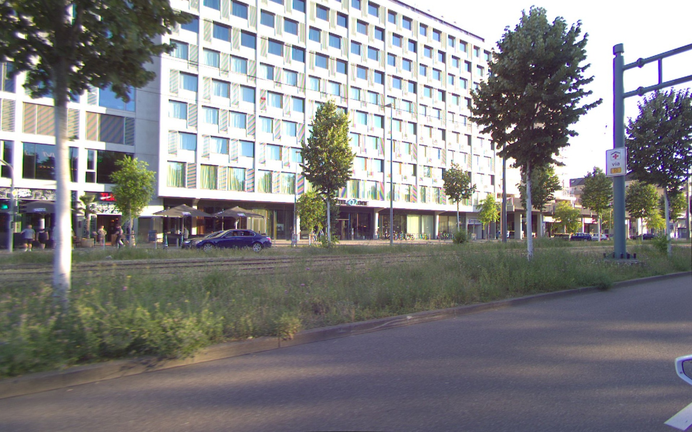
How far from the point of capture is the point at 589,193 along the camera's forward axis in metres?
34.7

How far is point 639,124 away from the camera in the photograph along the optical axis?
583 inches

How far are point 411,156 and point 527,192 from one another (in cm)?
4088

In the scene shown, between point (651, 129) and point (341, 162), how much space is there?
43.3 ft

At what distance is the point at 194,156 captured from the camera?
3468 cm

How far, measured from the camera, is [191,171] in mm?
34492

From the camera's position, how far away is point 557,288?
25.0 ft

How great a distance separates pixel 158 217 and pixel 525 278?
35.1 meters

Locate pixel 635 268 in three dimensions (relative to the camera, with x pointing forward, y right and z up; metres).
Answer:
(10.96, 8.87, -1.47)

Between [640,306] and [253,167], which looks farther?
[253,167]

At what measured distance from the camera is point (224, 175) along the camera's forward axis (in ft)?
119

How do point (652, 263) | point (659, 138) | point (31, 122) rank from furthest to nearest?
point (31, 122) > point (659, 138) > point (652, 263)

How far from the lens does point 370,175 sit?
45896 mm

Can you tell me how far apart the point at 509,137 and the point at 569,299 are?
509 cm

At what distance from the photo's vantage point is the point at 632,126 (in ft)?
49.3

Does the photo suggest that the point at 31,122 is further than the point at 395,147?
No

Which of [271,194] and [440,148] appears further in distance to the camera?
[440,148]

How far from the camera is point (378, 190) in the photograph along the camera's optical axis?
46.6 m

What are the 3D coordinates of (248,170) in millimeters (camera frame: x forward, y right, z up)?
(37615, -10560, 4877)

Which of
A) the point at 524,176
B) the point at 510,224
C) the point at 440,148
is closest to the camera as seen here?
the point at 524,176

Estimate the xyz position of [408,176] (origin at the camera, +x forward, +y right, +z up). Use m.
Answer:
(49.37, 8.30, 5.58)

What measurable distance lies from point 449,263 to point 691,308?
4.67 meters

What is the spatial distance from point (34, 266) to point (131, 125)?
2759cm
